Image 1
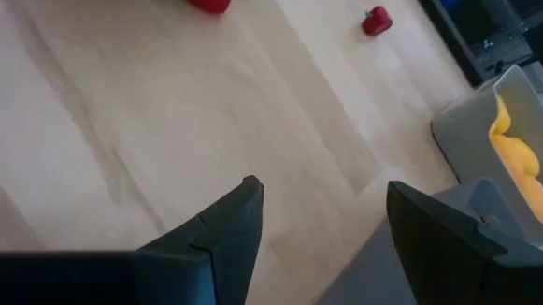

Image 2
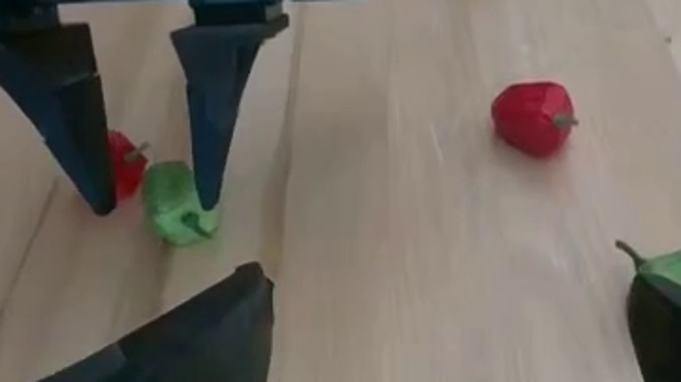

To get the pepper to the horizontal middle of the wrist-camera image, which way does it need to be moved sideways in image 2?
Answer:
Left.
